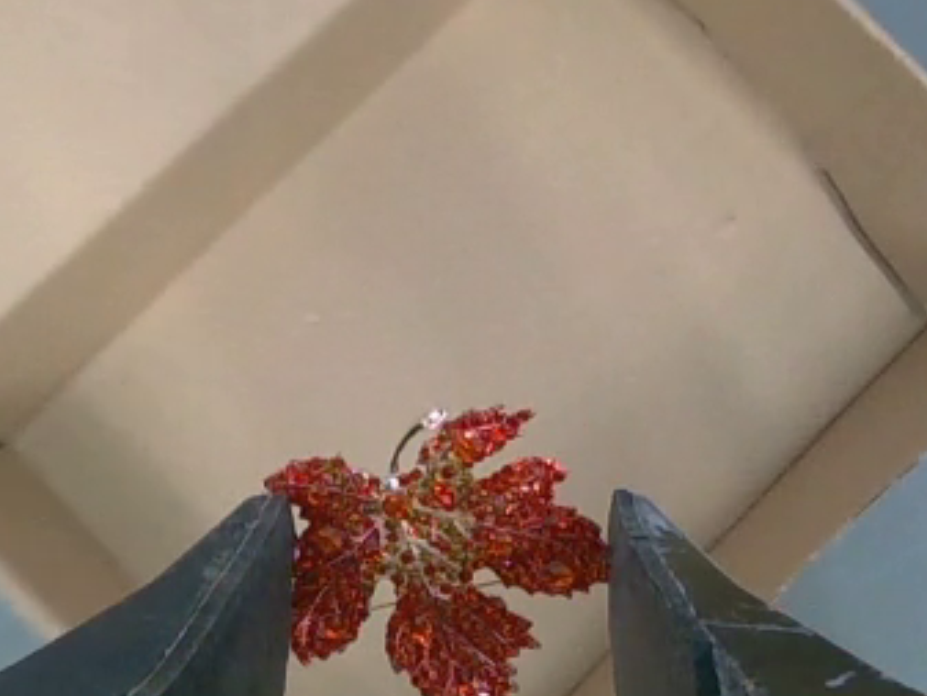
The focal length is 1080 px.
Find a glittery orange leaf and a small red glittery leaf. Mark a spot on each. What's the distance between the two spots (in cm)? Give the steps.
Glittery orange leaf: at (419, 529), depth ≈ 14.4 cm
Small red glittery leaf: at (457, 645), depth ≈ 14.5 cm
Gap in the image plane ≈ 1.6 cm
Depth gap = 14.5 - 14.4 = 0.1 cm
Straight-line distance = √(gap in the image plane² + depth gap²) = √(1.6² + 0.1²) = 1.6 cm
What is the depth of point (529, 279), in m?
0.338
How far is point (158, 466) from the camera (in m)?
0.327
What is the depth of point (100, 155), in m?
0.266
